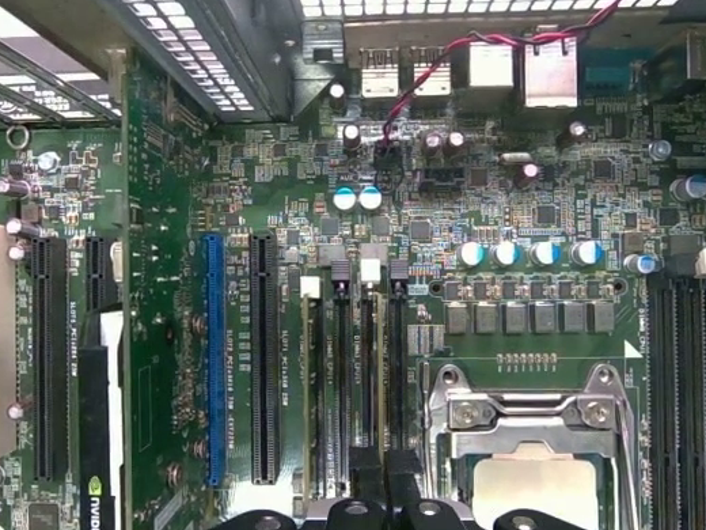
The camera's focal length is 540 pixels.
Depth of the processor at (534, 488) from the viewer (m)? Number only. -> 0.189
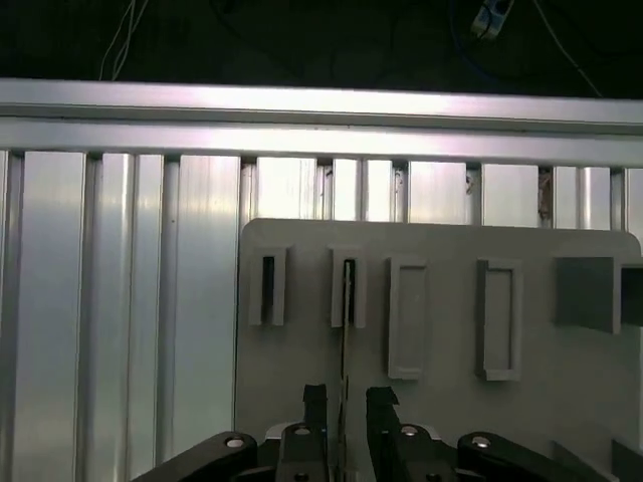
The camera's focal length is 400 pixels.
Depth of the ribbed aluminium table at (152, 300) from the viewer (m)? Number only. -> 0.204
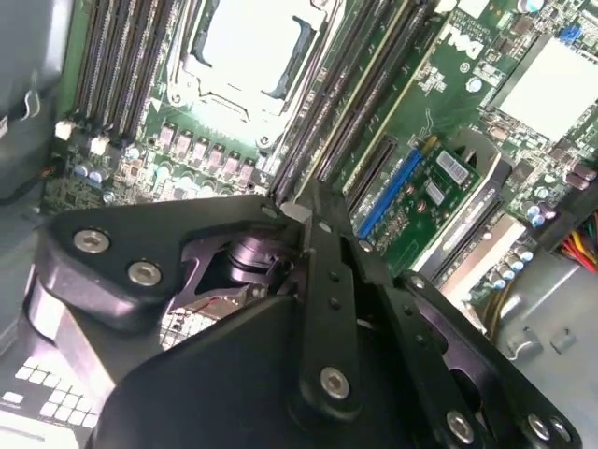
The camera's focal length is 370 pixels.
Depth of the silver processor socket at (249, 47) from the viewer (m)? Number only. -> 0.194
